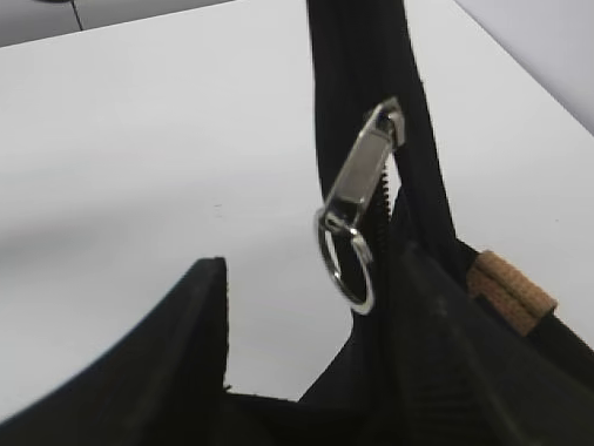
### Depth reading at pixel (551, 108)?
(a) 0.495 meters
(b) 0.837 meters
a

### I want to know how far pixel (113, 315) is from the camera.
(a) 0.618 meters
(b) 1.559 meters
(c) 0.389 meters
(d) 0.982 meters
c

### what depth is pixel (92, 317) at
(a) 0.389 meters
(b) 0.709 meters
a

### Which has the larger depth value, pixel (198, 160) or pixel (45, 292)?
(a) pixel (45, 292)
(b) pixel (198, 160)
b

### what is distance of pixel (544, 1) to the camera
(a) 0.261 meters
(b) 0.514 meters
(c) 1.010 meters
b

